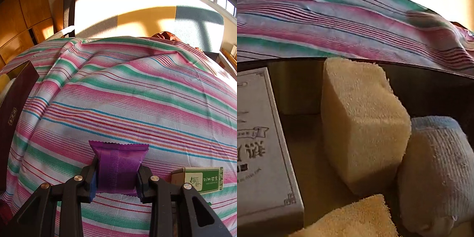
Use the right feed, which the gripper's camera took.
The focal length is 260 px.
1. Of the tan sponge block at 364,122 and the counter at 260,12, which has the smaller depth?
tan sponge block
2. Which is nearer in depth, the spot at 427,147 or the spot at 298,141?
spot at 427,147
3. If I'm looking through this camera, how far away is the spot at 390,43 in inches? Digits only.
11.4
